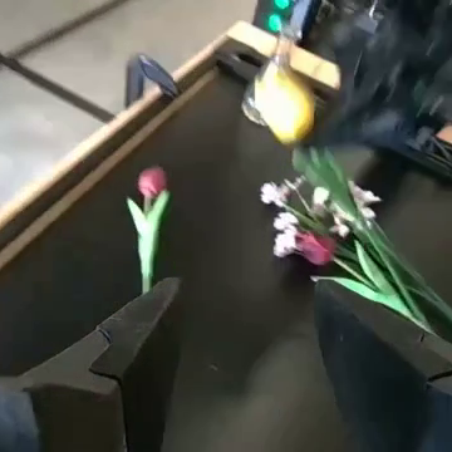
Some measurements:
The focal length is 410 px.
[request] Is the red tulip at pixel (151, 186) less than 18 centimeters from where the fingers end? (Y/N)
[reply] N
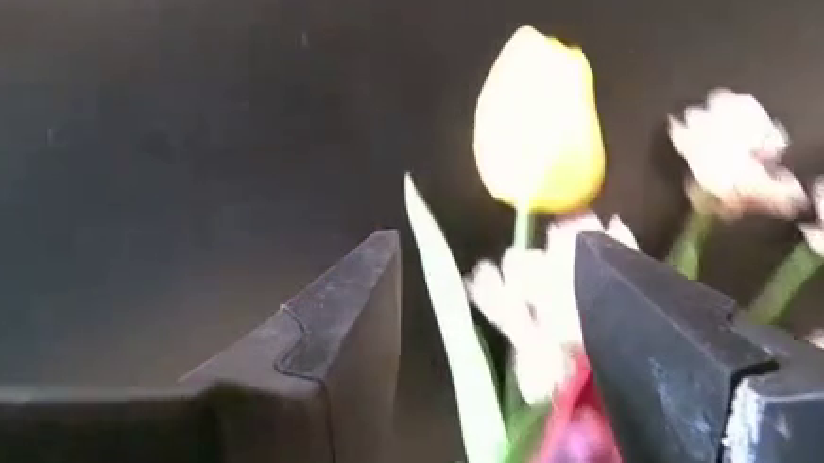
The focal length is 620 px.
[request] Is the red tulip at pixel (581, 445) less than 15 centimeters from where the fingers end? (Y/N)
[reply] Y
